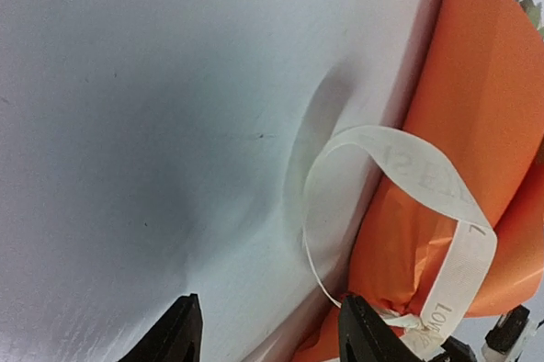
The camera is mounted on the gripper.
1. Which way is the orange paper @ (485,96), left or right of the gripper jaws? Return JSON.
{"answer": "right"}
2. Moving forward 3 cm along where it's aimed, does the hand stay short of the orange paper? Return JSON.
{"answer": true}
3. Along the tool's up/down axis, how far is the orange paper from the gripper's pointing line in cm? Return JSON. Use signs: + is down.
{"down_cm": -5.6}
